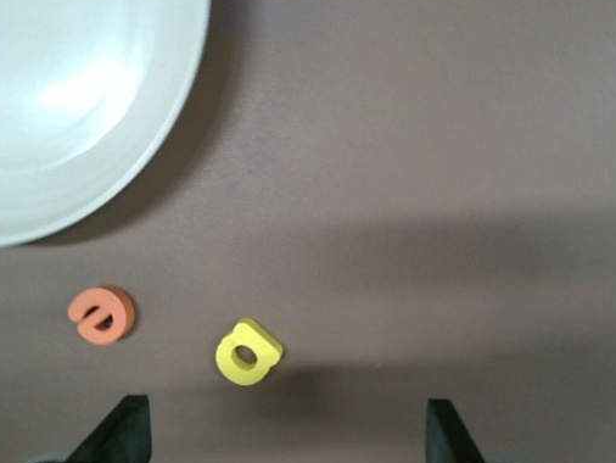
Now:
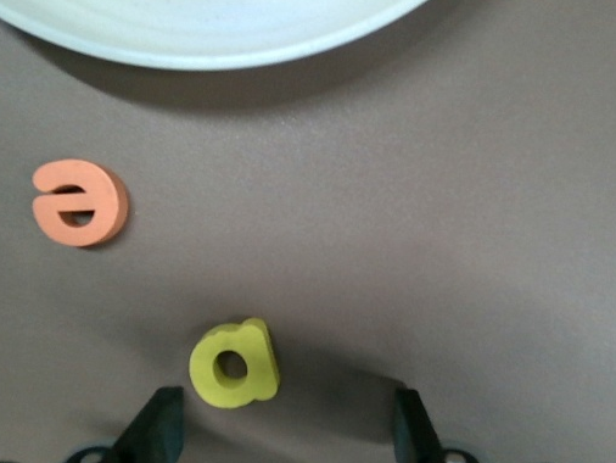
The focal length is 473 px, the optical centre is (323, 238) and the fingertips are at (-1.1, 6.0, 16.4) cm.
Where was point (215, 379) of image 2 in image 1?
[238, 368]
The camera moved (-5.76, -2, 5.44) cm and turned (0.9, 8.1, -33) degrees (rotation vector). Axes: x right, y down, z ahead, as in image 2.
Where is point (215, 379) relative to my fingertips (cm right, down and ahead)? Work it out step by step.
Same point in image 1: (238, 368)
Lens distortion: small
With the camera's turn undone = (238, 368) rotated by (-0.9, -8.1, 33) degrees = (107, 292)
Disparity in x = 107 - 215 = -108 px
Pixels from centre = 107 - 323 = -216 px
Depth = (focal length * move right - pixels from centre * move ahead) / disparity = (473 * (-5.76) - (-216) * 5.44) / (-108) = (-2724.48 - (-1175.04)) / (-108) = -1549.44 / (-108) = 14.3 cm
Right of the camera = (x - centre x) * depth / focal length = (215 - 323) * 14.3 / 473 = -3.3 cm
Down from the camera = (y - centre y) * depth / focal length = (379 - 238) * 14.3 / 473 = 4.3 cm
From the fingertips = (right, down, depth) - fingertips = (-3.3, 4.3, 14.3) - (-1.1, 6.0, 16.4) = (-2.2, -1.7, -2.1) cm
Between the fingers? no
